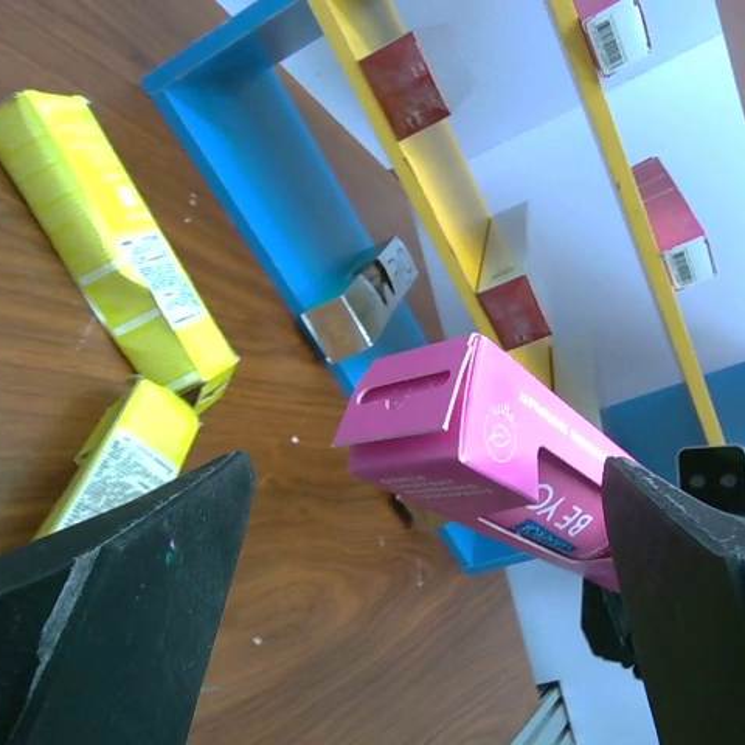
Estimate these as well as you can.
(1) From the camera's view, which side of the gripper is the yellow toothpaste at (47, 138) not on, right or left?
[1] left [2] right
Solution: 2
(2) If the yellow toothpaste is the target, is a rightward correction in the camera view the wrong move?
[1] yes [2] no
Solution: 1
